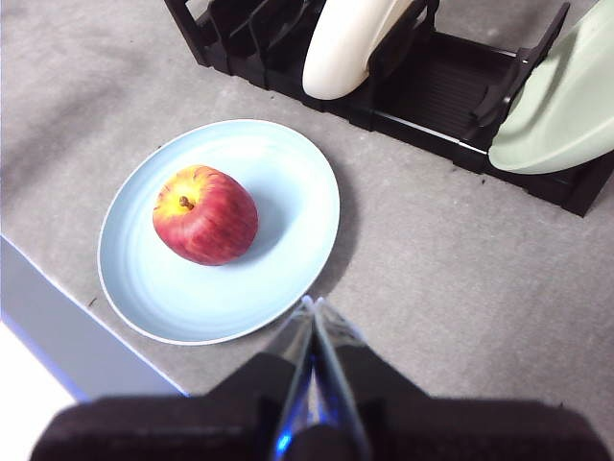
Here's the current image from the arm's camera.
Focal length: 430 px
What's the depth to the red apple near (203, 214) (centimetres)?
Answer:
Around 29.3 cm.
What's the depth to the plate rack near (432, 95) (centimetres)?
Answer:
Around 38.7 cm.
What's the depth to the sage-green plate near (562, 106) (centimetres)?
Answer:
Around 32.8 cm.
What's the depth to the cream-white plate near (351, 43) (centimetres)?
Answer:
Around 27.6 cm.
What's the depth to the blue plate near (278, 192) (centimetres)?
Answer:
Around 37.3 cm.
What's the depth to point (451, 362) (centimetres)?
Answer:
Around 28.5 cm.
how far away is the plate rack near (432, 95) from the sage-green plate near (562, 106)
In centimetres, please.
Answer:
Around 10.5 cm.
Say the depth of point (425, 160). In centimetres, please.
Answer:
Around 36.2 cm.
